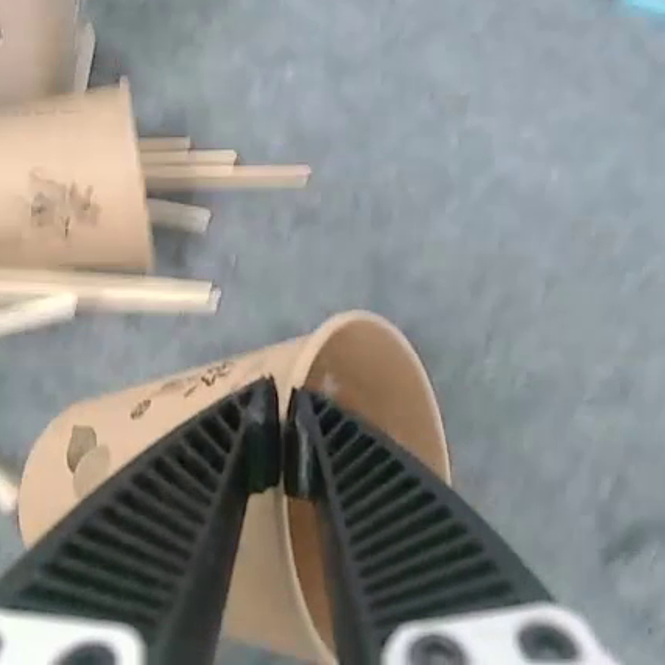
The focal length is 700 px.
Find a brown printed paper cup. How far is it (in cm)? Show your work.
Pixel: (35, 186)
Edges: (3, 110), (28, 266)
Size in pixels = √((28 − 3)² + (266 − 110)²) = 158 px
Actual size ≈ 5.9 cm
Depth = focal length × actual size / size in pixels = 700 × 5.9 / 158 = 26.1 cm
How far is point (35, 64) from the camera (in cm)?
28.6
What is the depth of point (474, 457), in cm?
33.9
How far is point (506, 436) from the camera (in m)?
0.347
